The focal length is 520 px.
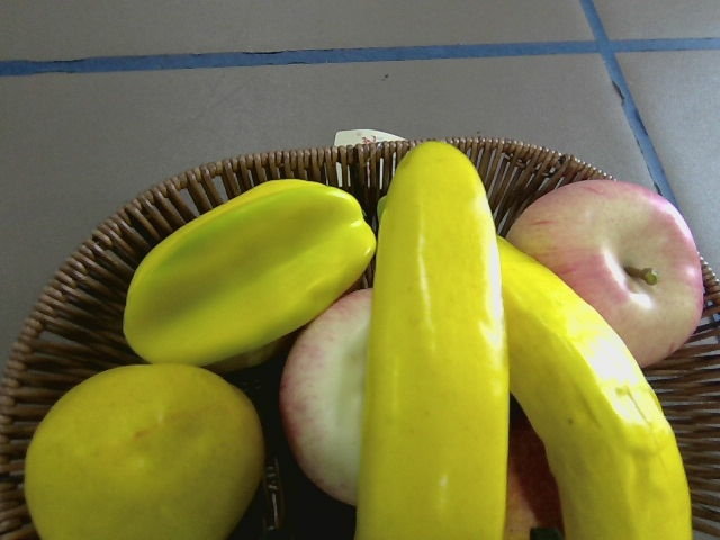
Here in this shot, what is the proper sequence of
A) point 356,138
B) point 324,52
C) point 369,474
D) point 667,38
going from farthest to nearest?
1. point 667,38
2. point 324,52
3. point 356,138
4. point 369,474

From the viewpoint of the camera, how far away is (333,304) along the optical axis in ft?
0.637

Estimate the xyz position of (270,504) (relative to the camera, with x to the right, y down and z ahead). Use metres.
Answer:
(-0.037, 0.096, 0.212)

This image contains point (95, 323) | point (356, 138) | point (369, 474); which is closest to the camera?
point (369, 474)

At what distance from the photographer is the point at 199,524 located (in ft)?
0.494

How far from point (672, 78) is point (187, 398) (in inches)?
14.57

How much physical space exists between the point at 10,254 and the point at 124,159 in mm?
70

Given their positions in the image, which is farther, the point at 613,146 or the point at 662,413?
the point at 613,146

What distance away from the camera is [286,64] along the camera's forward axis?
30.6cm

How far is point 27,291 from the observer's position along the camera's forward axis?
0.783ft

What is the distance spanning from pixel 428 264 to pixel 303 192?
69mm

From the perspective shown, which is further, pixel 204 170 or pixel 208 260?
pixel 204 170

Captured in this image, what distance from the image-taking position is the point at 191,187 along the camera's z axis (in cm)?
22.3

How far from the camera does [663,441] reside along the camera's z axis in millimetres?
154

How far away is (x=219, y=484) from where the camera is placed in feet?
0.509

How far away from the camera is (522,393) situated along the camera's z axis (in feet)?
0.570

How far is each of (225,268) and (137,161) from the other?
12.1 cm

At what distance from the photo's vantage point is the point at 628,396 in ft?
0.516

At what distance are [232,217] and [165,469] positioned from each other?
3.39 inches

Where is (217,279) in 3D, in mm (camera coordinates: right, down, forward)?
(-51, 4, 185)

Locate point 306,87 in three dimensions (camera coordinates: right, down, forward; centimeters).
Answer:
(-3.2, -10.5, 30.2)

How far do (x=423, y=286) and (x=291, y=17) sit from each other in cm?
24.1

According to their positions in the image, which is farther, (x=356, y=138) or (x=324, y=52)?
(x=324, y=52)
